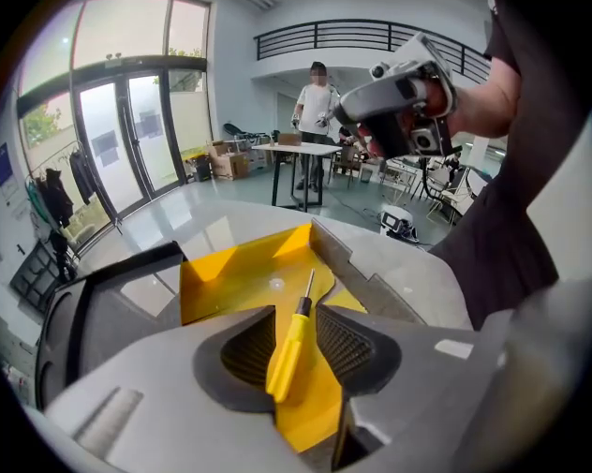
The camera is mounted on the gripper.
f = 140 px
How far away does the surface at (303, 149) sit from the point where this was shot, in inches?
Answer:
Roughly 43.0 inches
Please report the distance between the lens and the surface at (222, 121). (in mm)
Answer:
Roughly 2456 millimeters
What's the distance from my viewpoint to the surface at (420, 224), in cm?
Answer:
Roughly 162.2 centimeters
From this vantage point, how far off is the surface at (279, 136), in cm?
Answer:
Roughly 124.1 centimeters
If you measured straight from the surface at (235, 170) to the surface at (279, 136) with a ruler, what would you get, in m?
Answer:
Roughly 1.854 meters
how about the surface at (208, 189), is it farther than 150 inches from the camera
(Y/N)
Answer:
N
